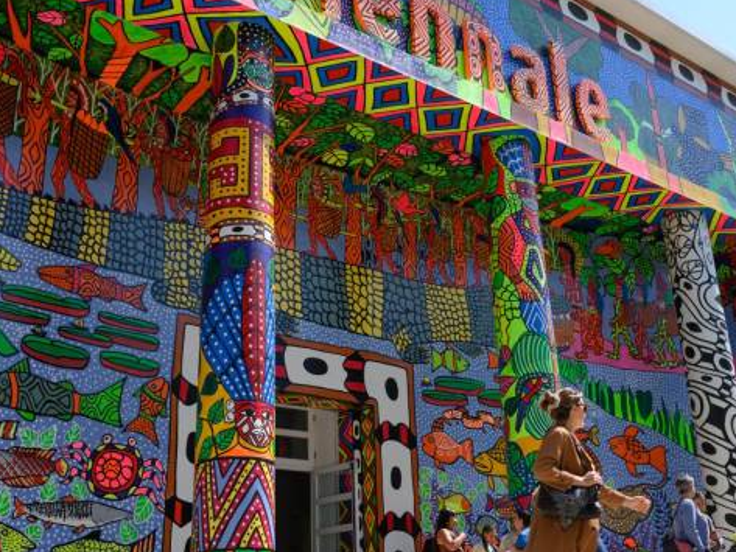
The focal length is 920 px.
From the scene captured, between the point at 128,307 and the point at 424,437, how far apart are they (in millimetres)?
4374

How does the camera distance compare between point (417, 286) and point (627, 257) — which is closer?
point (417, 286)

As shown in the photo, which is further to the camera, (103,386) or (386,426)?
(386,426)

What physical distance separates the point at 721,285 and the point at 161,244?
10.2 metres

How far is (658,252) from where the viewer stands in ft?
53.4

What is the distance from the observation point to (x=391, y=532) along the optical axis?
38.2 feet

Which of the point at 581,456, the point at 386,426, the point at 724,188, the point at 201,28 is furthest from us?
the point at 724,188

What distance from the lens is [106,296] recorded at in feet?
33.5

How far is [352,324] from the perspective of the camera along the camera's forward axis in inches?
484

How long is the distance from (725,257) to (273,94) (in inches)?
384

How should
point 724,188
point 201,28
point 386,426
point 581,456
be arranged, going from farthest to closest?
point 724,188 → point 386,426 → point 201,28 → point 581,456

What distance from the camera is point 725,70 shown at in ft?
52.4

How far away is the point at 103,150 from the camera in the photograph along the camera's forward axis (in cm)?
1073

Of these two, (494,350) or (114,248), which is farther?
(494,350)

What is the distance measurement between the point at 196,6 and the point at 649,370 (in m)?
10.0

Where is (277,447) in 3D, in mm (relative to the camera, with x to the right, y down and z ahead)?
(-1191, 2283, 12479)

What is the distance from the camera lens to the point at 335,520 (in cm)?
1225

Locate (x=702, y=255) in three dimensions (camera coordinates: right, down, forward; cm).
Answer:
(519, -31, 1392)

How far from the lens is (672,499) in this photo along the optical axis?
1482 centimetres

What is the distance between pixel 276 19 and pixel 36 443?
4792 millimetres

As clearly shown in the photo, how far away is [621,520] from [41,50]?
1037 centimetres

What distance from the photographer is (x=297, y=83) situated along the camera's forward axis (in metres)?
10.2

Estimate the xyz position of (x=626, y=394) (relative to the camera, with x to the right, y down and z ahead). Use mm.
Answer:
(4258, 1951, 14932)
